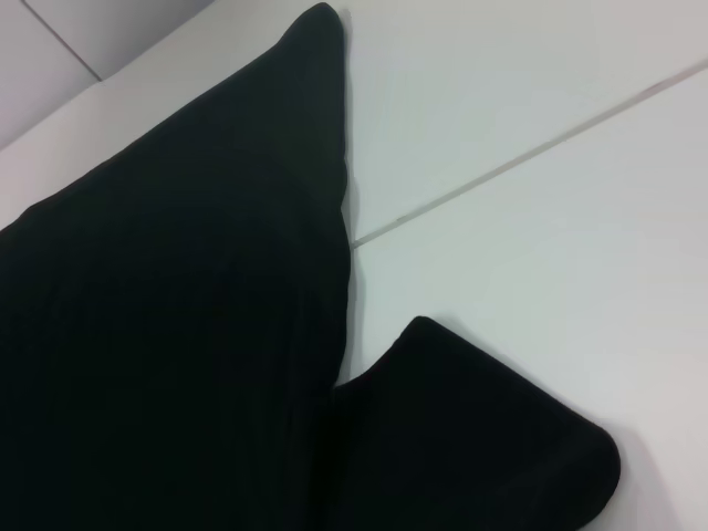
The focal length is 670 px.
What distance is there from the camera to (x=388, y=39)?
1.681 feet

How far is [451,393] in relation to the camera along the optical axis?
272 millimetres

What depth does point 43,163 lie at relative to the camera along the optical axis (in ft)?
2.71

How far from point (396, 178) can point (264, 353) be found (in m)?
0.13

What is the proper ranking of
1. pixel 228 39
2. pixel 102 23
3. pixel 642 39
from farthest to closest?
pixel 102 23 → pixel 228 39 → pixel 642 39

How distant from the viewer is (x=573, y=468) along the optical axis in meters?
0.22

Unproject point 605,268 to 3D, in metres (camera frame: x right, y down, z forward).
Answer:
(0.098, 0.000, 0.270)

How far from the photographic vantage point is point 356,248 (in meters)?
0.37

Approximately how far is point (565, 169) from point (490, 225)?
0.141 feet

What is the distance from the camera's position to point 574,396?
24.3 cm

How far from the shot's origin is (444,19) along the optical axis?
48.2 cm

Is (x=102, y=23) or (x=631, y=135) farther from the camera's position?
(x=102, y=23)

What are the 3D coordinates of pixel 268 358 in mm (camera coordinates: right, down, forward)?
(-47, 47, 342)

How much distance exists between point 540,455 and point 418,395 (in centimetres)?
6.0

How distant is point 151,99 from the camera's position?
2.462ft

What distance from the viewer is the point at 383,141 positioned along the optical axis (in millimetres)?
424

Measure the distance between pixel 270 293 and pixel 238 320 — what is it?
0.077 ft

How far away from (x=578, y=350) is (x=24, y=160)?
2.725 feet

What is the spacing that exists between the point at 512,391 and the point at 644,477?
5.8 centimetres

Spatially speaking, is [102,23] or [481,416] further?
[102,23]

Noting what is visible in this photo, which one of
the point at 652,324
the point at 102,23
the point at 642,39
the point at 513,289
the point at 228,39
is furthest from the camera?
the point at 102,23

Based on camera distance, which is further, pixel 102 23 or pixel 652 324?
pixel 102 23

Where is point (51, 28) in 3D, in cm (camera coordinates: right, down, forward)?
(-39.8, -30.9, 87.3)
